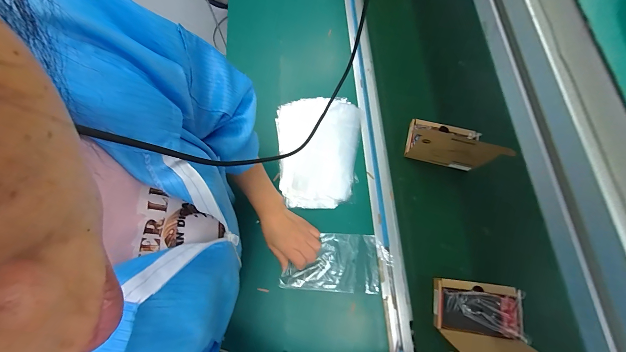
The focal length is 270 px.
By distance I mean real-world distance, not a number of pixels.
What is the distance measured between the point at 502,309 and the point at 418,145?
30.5cm

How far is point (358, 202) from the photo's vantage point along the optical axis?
53.3 cm

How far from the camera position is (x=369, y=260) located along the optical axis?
502 mm

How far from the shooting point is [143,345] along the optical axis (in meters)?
0.185

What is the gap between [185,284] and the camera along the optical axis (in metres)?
0.228

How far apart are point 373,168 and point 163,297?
438mm

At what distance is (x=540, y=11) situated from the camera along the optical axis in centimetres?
15.9

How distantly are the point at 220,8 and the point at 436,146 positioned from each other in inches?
63.14

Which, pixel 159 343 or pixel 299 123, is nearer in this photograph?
pixel 159 343

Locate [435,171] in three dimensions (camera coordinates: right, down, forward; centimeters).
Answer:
(24.9, -0.9, 55.0)

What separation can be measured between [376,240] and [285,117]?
317mm

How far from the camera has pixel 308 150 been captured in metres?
0.562

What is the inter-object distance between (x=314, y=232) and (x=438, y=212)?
249 mm

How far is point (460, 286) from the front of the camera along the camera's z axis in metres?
0.460

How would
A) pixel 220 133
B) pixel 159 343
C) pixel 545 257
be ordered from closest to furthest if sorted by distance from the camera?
pixel 159 343, pixel 220 133, pixel 545 257

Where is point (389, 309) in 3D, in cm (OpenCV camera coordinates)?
(13.6, 23.6, 48.0)

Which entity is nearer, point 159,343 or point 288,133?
point 159,343

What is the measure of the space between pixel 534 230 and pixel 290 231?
42.3cm

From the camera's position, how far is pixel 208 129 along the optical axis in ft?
1.167

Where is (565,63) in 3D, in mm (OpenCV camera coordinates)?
(137, -61, 147)

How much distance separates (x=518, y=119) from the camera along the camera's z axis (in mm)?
181

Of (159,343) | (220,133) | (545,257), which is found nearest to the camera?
(159,343)
